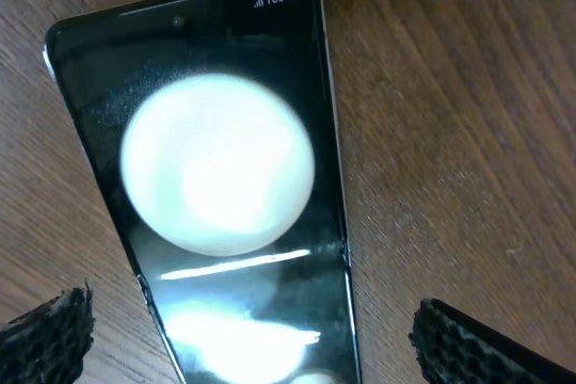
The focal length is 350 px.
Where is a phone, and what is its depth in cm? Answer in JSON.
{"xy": [253, 308], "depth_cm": 12.7}
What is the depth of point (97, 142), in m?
0.103
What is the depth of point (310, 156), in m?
0.106
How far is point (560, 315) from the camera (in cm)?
14.3
